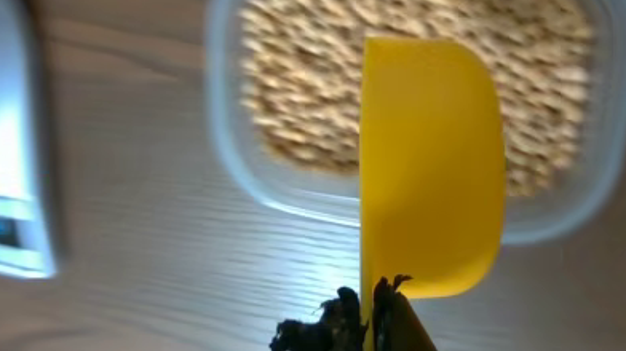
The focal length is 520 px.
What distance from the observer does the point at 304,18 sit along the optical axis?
21.4 cm

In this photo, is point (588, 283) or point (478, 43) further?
point (588, 283)

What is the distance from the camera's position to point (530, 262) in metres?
0.28

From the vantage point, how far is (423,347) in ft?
0.24

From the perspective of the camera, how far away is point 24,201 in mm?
333

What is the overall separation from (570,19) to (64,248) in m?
0.34

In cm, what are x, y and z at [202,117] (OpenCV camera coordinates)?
(-6.3, -3.4, 30.4)

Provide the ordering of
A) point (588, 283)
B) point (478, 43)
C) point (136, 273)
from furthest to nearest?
point (136, 273) → point (588, 283) → point (478, 43)

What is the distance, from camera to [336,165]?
9.11 inches

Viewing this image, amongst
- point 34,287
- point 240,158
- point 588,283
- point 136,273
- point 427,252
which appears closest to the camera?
point 427,252

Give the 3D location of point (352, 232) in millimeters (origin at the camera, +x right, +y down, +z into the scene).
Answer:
(23, 33, 302)

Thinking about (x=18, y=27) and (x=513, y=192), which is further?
(x=18, y=27)

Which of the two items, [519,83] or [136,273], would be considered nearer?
[519,83]

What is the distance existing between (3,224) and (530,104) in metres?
0.32

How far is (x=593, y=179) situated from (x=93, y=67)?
275 mm

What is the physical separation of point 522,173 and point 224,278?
20.1cm

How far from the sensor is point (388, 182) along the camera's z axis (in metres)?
0.11

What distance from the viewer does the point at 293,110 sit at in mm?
228

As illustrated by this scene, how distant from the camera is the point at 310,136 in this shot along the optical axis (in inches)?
9.06

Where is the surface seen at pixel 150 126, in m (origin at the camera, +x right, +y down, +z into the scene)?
(-0.096, -0.029, 0.316)

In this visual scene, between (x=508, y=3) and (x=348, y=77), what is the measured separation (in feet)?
0.23

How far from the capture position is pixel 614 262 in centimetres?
26.3

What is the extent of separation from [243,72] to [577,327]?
226 millimetres
